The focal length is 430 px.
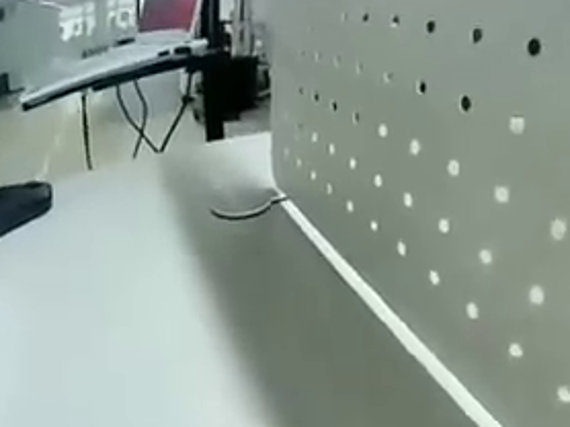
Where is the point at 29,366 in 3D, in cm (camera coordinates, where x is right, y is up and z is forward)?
(-15.5, -7.6, 21.1)

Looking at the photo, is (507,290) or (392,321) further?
(392,321)

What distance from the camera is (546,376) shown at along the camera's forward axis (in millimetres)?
121

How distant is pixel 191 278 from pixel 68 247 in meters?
0.133

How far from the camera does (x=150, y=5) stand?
74.3 cm

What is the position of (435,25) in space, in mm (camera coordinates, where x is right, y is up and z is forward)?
(52, 74, 149)

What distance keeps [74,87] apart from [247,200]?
31.8cm

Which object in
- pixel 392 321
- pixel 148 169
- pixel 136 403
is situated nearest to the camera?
pixel 136 403

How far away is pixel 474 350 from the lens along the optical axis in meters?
0.159

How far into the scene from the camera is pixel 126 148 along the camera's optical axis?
3.188 meters

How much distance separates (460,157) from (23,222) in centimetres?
40.0

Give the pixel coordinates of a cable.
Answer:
(242, 216)

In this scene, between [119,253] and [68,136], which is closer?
[119,253]

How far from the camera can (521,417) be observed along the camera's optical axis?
135 mm

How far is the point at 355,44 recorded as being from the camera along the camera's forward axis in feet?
0.679

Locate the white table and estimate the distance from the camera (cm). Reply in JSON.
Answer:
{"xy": [58, 411], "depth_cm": 18.3}

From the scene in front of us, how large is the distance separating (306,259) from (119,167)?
0.302 meters

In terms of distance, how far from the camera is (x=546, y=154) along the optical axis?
0.112 m

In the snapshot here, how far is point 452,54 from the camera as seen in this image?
0.471 ft
